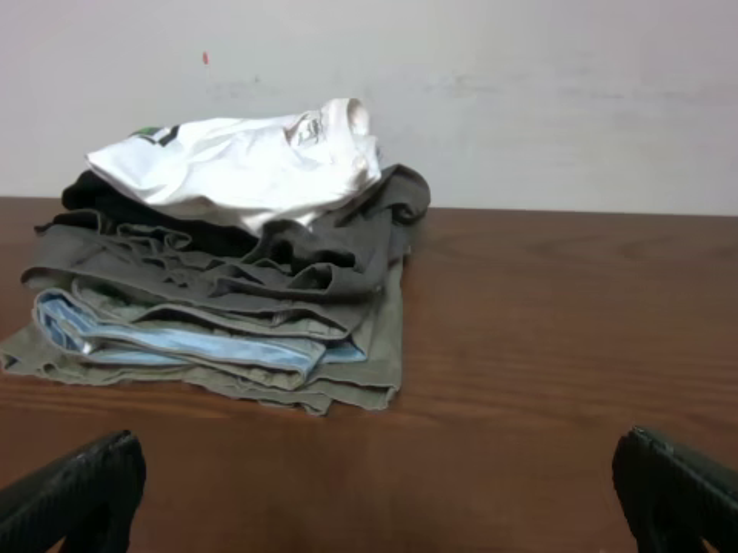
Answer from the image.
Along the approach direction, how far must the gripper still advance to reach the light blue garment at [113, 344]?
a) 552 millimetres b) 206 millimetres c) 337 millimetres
b) 206 millimetres

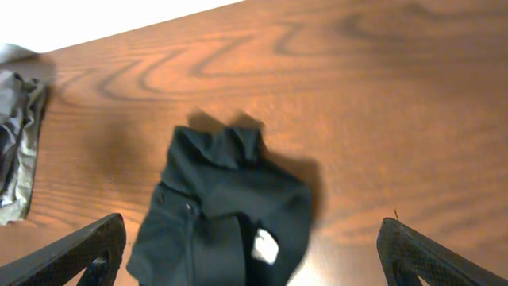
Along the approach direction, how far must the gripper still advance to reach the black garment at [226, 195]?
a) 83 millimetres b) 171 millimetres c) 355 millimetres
b) 171 millimetres

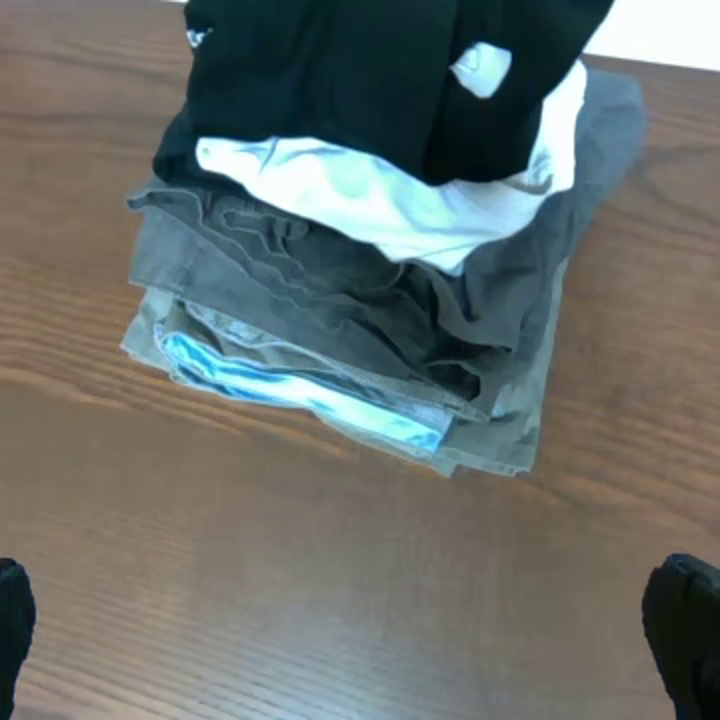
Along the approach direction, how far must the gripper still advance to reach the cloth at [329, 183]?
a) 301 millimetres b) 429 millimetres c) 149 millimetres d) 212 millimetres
a) 301 millimetres

